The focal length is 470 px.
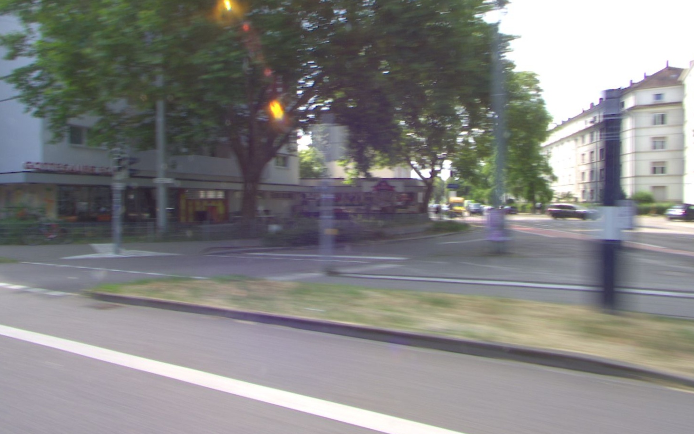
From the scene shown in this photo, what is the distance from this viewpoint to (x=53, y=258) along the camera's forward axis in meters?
14.5

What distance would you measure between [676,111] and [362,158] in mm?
50705

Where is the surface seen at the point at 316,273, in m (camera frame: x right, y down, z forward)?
(-0.71, 1.25, 10.68)

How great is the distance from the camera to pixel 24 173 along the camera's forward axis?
23714 millimetres

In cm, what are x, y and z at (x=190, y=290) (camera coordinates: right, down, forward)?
(-276, 123, 812)

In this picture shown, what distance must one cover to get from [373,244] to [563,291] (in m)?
12.9

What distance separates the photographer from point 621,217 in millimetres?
6022

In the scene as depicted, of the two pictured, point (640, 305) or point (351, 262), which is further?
point (351, 262)

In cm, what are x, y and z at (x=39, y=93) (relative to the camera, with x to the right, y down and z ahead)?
(-1441, -556, 2122)

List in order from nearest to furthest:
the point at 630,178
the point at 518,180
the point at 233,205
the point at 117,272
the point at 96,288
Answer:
the point at 630,178 → the point at 96,288 → the point at 117,272 → the point at 233,205 → the point at 518,180

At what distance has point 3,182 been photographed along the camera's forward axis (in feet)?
81.1

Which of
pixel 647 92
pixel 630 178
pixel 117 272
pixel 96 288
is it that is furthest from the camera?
pixel 647 92

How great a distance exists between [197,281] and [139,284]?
106cm

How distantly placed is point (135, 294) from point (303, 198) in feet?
137

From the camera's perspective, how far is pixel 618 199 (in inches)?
237

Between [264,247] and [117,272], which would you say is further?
[264,247]

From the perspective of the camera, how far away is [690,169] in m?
55.4

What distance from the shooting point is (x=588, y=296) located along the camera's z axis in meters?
7.59

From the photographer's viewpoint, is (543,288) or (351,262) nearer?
(543,288)

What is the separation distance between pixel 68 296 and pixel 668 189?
68.8m

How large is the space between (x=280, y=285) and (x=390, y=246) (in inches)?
448

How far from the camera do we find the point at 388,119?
76.4ft

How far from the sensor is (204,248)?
18.1 m
